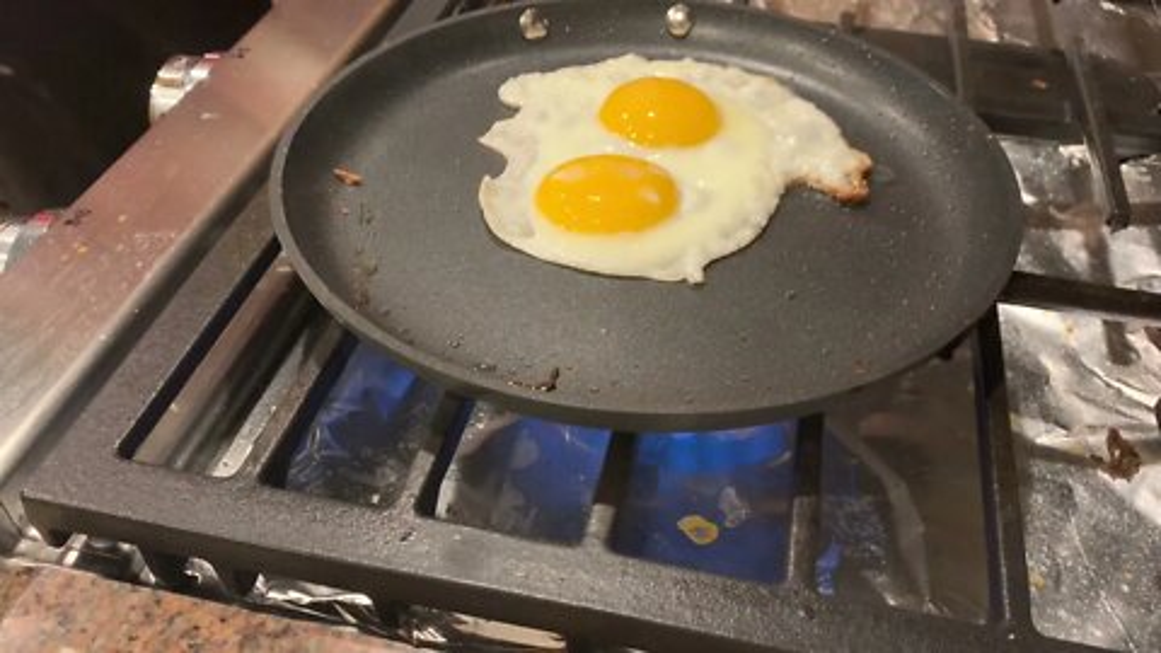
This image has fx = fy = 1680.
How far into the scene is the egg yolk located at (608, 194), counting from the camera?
around 56.8 cm
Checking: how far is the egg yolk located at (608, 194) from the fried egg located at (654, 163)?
around 3.6 cm
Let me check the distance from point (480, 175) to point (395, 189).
around 3.1 cm
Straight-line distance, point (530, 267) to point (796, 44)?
around 16.1 cm
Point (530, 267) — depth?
around 54.8 cm
